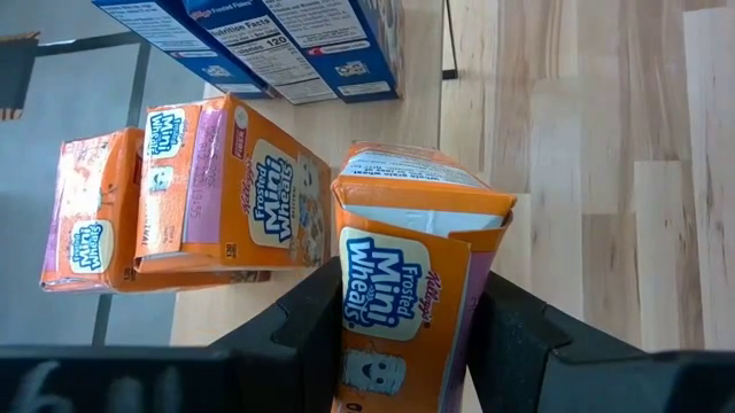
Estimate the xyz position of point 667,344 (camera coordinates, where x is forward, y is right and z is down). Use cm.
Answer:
(31.1, 25.2, 11.4)

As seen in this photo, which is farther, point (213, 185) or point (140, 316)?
point (140, 316)

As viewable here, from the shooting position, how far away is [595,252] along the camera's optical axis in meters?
0.337

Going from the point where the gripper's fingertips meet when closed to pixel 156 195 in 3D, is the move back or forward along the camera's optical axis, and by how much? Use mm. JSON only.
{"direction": "forward", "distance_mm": 37}

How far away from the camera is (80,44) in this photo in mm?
1904

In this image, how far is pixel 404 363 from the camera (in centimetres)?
8.0

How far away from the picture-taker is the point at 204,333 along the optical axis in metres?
0.273

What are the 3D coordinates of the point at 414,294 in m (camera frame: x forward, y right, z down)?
(0.075, 0.009, 0.017)

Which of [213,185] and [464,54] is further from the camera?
[464,54]

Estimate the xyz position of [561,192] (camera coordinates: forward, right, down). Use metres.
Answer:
(0.354, 0.183, -0.017)

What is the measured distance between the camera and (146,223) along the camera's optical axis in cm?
14.6

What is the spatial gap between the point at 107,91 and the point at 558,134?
82.82 inches

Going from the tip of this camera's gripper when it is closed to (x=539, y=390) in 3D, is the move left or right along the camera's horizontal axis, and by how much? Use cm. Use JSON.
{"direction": "right", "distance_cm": 1.8}

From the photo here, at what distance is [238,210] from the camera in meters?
0.154

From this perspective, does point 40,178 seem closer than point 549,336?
No

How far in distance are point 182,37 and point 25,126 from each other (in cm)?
245.2

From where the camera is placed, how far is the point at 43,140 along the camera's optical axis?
187.9 centimetres

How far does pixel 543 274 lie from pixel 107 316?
184.3 cm

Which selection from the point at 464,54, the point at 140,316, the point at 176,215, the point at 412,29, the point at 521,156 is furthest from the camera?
the point at 140,316

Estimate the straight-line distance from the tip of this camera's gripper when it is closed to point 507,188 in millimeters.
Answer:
291

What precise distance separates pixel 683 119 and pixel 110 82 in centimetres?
219.6

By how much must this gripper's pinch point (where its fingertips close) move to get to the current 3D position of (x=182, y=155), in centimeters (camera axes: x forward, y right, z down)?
(3.7, -8.5, -4.1)

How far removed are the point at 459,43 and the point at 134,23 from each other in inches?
12.58

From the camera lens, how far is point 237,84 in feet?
0.858

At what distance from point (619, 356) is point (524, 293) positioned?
0.029 metres

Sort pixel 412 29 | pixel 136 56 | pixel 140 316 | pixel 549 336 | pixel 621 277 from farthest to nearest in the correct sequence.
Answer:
pixel 136 56 → pixel 140 316 → pixel 621 277 → pixel 412 29 → pixel 549 336

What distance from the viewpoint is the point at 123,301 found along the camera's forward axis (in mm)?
1579
